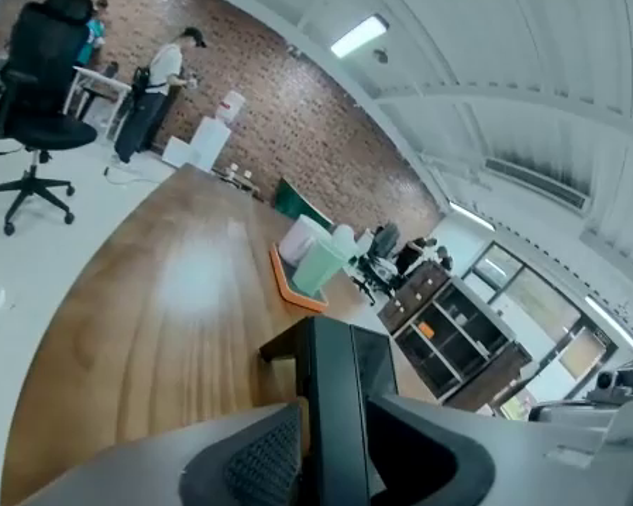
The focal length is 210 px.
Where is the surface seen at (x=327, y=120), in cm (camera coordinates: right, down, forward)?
(15.7, -201.3, 302.9)

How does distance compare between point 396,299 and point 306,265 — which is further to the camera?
point 396,299

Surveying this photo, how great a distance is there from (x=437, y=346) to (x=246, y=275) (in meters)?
1.848

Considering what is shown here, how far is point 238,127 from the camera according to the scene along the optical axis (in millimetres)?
2748

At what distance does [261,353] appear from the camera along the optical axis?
206 millimetres

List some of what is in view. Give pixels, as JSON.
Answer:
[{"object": "handset", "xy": [333, 467]}]

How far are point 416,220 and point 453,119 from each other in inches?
94.74

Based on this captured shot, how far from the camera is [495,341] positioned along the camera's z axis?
1.240m

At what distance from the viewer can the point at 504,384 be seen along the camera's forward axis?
104.2cm

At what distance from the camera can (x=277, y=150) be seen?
9.997 ft

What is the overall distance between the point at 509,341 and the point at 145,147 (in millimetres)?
4294

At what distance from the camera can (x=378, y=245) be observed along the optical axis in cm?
277.8

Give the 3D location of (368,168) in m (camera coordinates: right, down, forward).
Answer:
(0.884, -1.479, 3.571)

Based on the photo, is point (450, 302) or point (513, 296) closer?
point (450, 302)

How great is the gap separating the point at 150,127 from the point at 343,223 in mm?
3254

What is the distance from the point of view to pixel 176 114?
236.0 cm

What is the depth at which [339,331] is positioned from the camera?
162 mm
